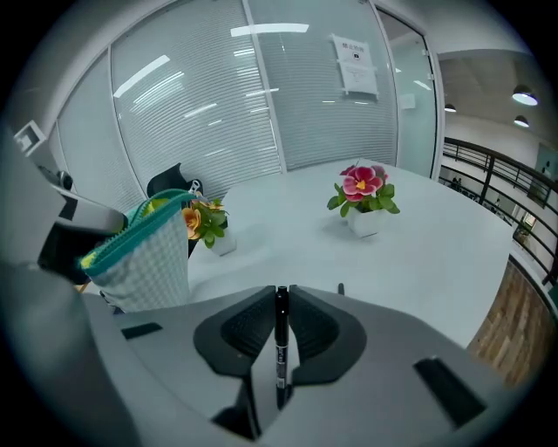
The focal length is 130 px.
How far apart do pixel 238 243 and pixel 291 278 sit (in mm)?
179

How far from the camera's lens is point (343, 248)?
9.71 inches

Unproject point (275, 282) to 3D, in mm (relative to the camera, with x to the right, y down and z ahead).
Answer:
(-11, 104, 217)

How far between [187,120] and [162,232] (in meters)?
0.913

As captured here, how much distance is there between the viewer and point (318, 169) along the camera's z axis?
761 millimetres

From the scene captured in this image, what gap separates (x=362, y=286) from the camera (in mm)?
174

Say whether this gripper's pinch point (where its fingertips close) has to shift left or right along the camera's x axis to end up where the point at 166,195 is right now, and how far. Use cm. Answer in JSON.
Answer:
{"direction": "left", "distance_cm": 14.2}

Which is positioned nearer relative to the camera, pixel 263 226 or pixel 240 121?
pixel 263 226

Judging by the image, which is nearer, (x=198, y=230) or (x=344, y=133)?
(x=198, y=230)

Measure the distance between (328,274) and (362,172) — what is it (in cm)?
18.0

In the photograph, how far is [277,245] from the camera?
0.965 feet

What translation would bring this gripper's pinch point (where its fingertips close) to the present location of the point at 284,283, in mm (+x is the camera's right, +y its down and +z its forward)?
(11, 50, 105)

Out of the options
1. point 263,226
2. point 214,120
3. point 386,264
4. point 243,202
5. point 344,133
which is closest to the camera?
point 386,264

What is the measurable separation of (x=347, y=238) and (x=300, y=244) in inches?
4.04

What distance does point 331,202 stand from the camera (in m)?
0.248

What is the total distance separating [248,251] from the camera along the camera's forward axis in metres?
0.298

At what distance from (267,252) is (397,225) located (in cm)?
31.2

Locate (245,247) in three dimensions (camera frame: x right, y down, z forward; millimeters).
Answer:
(-90, 60, 311)

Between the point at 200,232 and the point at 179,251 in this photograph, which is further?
the point at 200,232

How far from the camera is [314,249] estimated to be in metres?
0.263

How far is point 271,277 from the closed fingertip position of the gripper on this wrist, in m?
0.130

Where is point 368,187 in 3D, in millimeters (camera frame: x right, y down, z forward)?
(139, -57, 187)

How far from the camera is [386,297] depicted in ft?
0.484

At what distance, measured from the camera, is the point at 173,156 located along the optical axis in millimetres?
669

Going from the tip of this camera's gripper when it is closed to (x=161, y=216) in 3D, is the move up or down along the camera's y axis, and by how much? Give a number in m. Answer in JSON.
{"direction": "up", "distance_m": 0.059}

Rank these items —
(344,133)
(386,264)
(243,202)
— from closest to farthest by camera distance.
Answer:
1. (386,264)
2. (243,202)
3. (344,133)

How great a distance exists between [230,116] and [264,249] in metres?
0.818
